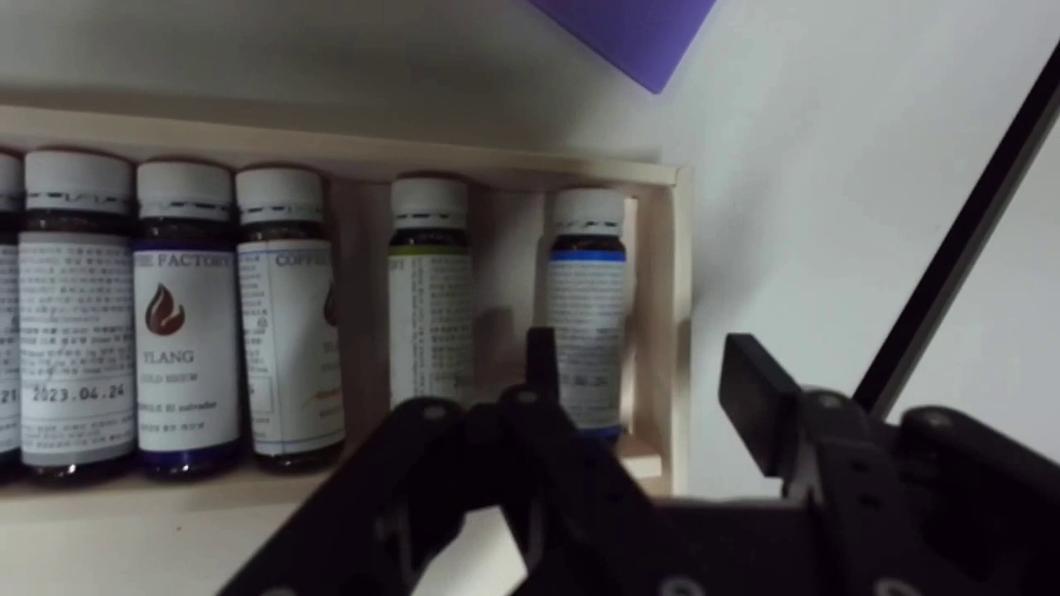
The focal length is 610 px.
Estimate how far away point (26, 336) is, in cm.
14.4
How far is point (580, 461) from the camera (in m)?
0.096
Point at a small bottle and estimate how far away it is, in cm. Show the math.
Pixel: (428, 259)
Opposite edges: (389, 292), (471, 291)
Size in the image = sqrt((471 - 389)**2 + (292 - 291)**2) = 82 px
Physical size ~ 2.2 cm
Depth = focal length * physical size / size in the image = 610 * 2.2 / 82 = 16.4 cm
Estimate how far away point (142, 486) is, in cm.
15.0
